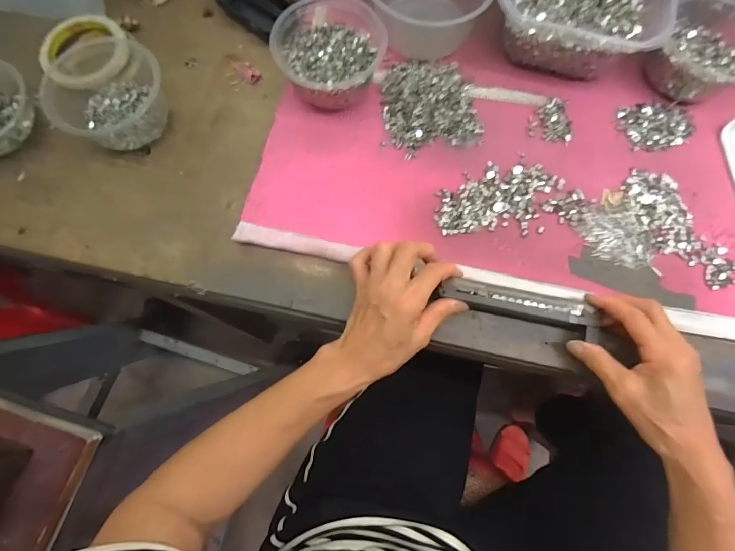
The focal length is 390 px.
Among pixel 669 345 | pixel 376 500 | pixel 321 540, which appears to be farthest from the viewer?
pixel 376 500

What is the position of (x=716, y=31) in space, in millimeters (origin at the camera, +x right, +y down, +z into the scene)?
(399, -280, 449)

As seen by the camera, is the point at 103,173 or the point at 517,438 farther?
the point at 517,438

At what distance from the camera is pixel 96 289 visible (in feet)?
3.528

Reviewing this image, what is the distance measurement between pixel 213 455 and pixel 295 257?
19.2cm

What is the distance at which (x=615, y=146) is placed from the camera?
432 mm

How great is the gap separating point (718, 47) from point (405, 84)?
353 mm

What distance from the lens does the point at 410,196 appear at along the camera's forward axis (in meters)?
0.417

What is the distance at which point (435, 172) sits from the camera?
423 mm

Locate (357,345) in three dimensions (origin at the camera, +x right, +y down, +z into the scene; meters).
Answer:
(-0.009, 0.062, 0.347)

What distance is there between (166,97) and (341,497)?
1.683 ft

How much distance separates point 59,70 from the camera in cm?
44.3

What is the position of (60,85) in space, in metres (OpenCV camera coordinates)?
(-0.335, -0.207, 0.428)

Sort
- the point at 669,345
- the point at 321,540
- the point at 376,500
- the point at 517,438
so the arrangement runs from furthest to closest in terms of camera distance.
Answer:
the point at 517,438 > the point at 376,500 > the point at 321,540 > the point at 669,345

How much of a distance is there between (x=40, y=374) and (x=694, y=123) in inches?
38.62

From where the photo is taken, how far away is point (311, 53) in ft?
1.407

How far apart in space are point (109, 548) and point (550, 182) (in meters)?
0.480

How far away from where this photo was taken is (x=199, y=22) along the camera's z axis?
497mm

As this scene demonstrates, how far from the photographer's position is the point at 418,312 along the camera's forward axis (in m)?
0.340

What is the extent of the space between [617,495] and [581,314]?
1.101ft

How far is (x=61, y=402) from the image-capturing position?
2.984ft

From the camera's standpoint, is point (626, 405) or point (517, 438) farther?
point (517, 438)

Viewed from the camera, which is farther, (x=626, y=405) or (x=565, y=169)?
(x=565, y=169)
